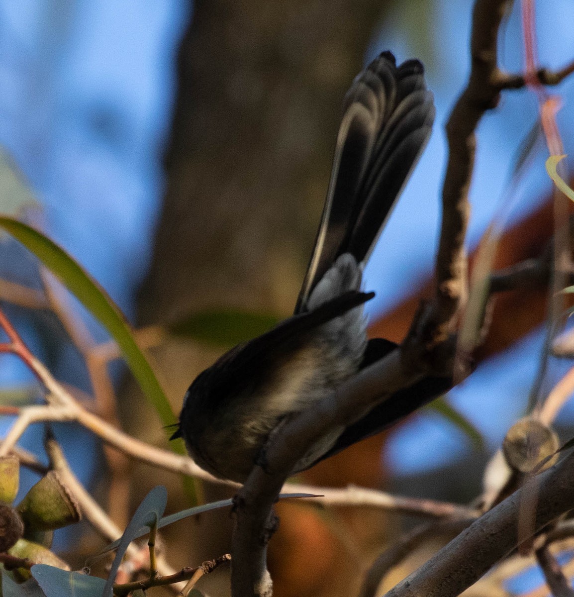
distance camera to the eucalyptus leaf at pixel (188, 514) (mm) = 296
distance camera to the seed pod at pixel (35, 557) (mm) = 293
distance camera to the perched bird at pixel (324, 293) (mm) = 409
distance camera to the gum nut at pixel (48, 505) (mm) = 299
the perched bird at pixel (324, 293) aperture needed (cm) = 5.8
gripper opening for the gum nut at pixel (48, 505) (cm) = 1.4
